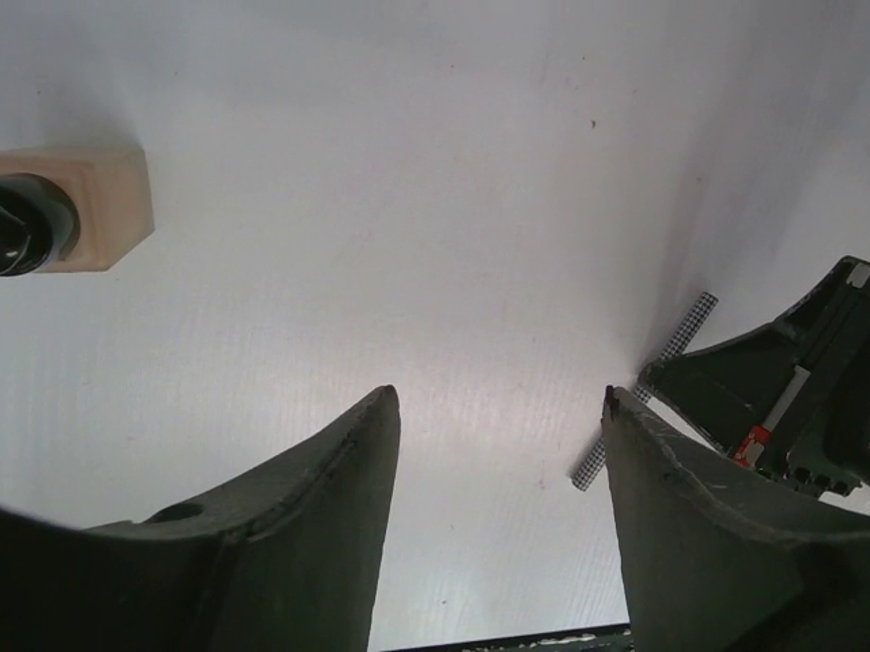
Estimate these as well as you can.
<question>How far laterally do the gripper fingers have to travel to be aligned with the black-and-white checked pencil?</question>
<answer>10.7 centimetres right.</answer>
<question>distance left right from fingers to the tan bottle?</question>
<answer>11.0 centimetres left.</answer>
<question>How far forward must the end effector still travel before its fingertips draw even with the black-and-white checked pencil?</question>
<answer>13.0 centimetres.</answer>
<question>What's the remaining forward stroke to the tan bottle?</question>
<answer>3.0 centimetres.</answer>
